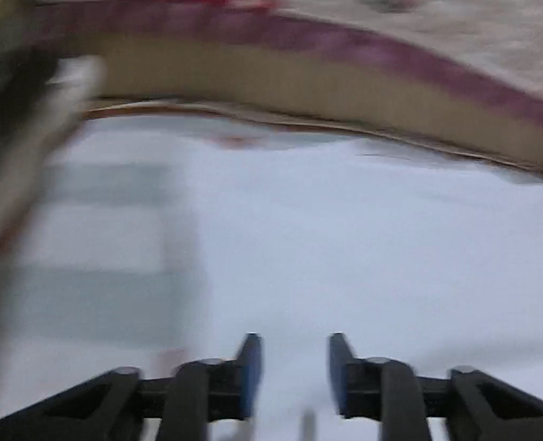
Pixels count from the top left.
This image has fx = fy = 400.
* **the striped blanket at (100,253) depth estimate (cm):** 29
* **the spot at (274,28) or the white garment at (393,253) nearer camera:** white garment at (393,253)
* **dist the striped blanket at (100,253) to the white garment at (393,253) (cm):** 24
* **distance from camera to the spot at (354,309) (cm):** 27
